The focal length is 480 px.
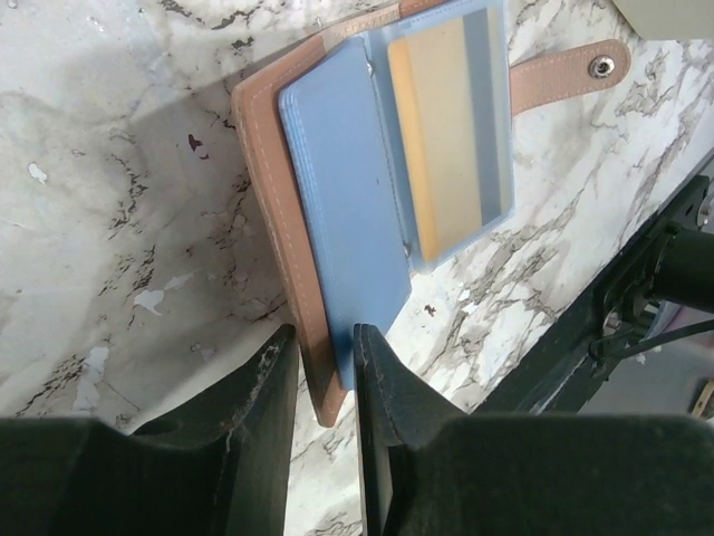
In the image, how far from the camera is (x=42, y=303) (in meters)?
0.120

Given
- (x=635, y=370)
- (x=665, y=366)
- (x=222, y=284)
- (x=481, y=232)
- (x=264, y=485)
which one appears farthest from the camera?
(x=665, y=366)

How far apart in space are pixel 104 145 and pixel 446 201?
0.121 meters

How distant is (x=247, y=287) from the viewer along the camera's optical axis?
159 millimetres

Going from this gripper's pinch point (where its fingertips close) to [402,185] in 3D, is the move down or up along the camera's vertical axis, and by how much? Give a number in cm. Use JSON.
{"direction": "up", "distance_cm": 4.9}

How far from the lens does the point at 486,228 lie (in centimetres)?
21.2

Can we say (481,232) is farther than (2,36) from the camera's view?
Yes

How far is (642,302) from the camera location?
0.401m

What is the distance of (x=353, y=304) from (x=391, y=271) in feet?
0.082

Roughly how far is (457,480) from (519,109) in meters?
0.218

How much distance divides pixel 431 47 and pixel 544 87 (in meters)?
0.090

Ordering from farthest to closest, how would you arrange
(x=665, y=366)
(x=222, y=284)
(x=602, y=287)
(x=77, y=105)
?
(x=665, y=366) → (x=602, y=287) → (x=222, y=284) → (x=77, y=105)

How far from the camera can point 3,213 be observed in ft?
0.360

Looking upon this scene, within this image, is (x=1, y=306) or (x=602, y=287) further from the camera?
(x=602, y=287)

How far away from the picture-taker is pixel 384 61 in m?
0.151

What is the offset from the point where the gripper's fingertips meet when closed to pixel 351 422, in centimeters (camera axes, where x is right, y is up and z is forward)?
(0.6, -4.9, 6.7)

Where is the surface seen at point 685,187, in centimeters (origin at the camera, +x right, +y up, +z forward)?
(29.5, 7.3, 43.3)

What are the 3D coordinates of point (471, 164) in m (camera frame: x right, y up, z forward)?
(0.045, 0.041, 0.192)

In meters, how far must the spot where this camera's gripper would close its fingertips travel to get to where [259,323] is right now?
0.029

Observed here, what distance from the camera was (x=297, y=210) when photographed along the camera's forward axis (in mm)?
123

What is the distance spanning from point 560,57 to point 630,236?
21.5 cm

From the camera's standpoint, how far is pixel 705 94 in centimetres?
39.9

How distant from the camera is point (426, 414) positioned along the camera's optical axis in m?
0.079

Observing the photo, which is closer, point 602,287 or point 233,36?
point 233,36

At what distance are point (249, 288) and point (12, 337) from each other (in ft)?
0.216

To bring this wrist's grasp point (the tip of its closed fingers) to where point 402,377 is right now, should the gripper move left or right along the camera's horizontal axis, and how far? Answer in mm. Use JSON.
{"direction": "right", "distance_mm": 18}

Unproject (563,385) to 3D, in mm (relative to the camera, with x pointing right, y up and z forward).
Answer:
(157, -89, 365)
